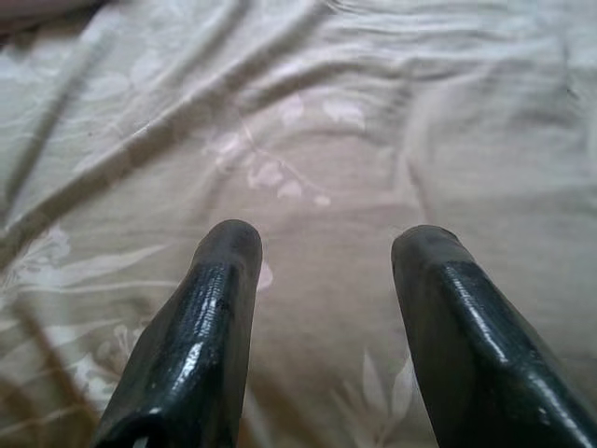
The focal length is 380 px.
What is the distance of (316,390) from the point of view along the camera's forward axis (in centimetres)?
19.6

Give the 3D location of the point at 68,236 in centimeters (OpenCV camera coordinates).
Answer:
(-14.2, 0.9, 22.7)

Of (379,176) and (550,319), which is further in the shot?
(379,176)

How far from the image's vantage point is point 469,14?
364 mm

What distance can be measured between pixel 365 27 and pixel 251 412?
1.101ft

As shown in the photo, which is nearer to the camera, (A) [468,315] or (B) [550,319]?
(A) [468,315]

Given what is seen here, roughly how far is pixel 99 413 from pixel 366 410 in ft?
0.46

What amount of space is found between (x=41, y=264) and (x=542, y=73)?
399 mm

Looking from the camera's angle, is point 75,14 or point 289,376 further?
point 75,14

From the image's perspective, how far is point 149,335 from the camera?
0.204ft

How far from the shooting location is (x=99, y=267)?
0.22 meters

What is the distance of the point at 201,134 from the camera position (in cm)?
27.3

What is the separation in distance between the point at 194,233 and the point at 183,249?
0.01 metres

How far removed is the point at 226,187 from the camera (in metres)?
0.25

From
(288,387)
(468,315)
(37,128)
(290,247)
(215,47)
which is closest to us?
(468,315)

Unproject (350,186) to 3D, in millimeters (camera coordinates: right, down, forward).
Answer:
(34, -25, 252)

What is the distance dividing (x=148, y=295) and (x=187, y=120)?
134mm

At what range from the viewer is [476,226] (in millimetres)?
236

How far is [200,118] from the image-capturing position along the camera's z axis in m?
0.28

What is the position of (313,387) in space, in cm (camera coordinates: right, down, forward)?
(0.7, 8.8, 19.6)

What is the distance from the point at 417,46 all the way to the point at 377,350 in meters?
0.27

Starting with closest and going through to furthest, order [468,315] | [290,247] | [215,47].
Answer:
[468,315] < [290,247] < [215,47]

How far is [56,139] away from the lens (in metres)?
0.27
